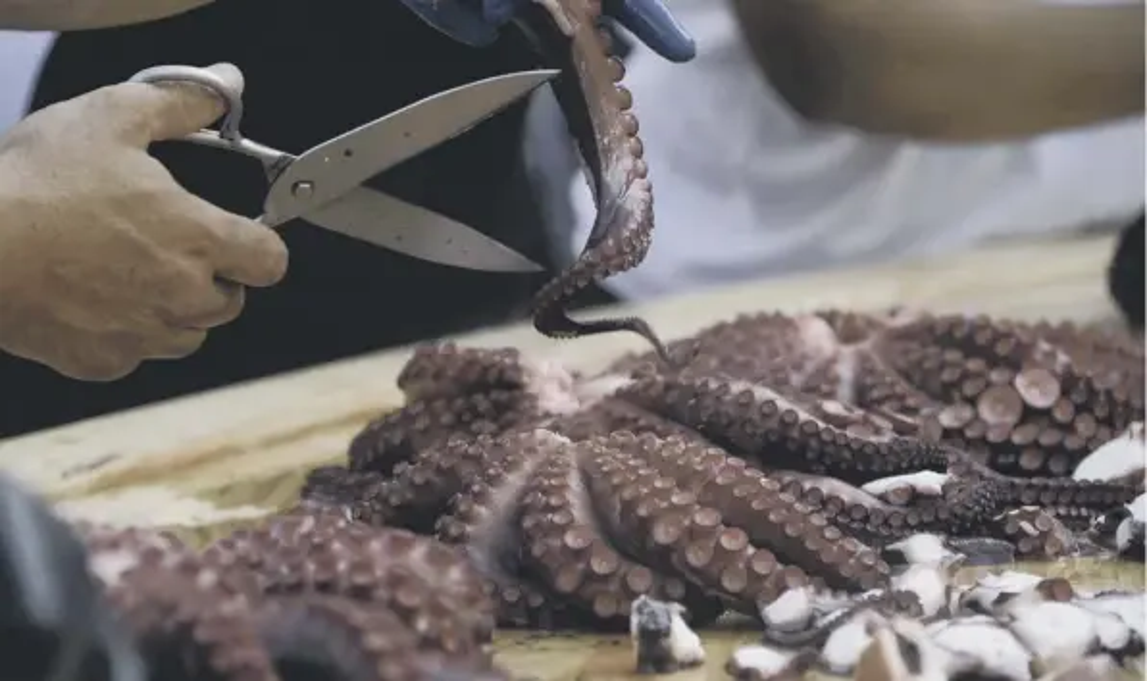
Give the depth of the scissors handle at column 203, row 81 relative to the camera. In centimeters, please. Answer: Roughly 114.2 cm
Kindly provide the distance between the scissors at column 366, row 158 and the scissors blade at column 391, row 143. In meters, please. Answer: Roughly 0.014 m
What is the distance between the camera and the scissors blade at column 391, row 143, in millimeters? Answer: Roughly 1192 mm
